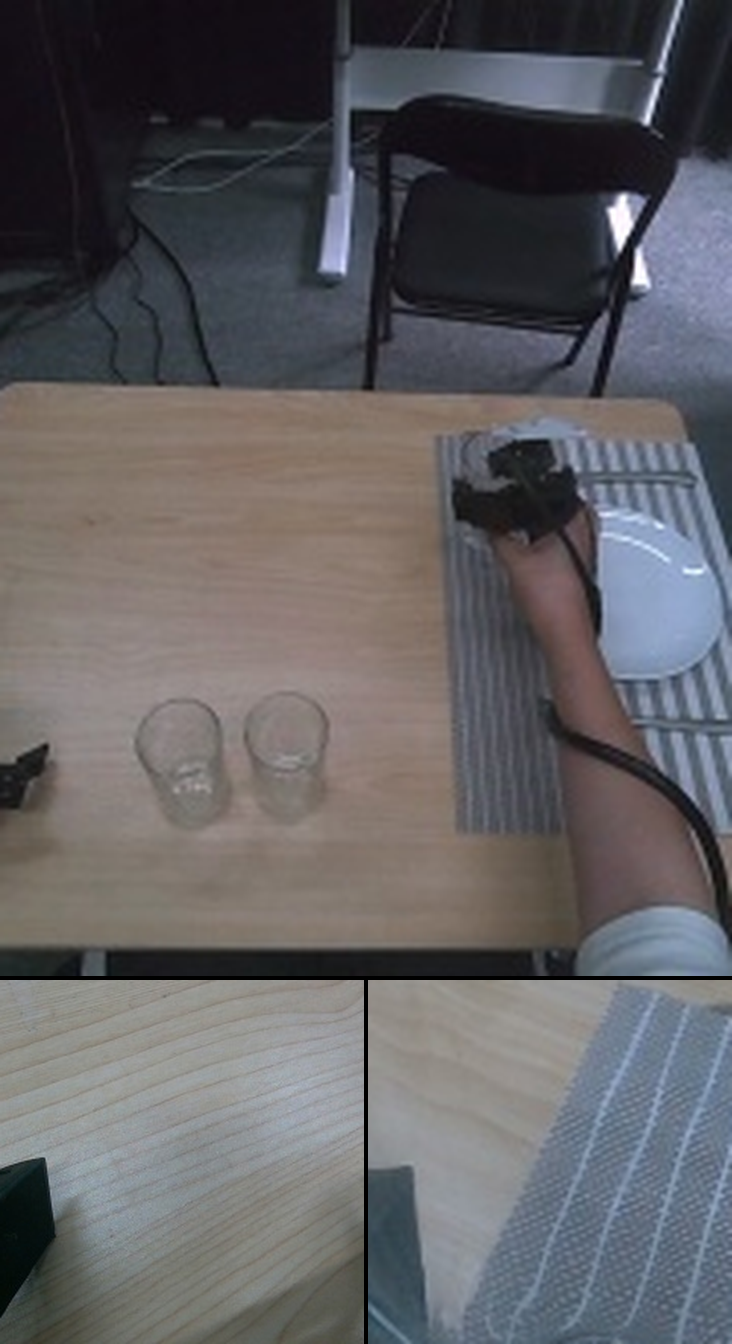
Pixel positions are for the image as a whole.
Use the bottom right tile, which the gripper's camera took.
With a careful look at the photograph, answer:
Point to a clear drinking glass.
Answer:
(694, 1206)

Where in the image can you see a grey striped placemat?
(694, 1139)

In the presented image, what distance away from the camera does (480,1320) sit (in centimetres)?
15.5

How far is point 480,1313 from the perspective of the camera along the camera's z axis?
0.505ft

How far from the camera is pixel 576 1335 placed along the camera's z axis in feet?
0.54

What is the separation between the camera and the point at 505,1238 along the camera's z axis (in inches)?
5.75

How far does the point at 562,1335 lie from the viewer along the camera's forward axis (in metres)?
0.16

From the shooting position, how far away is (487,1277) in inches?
5.93

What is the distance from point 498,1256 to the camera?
14.9cm
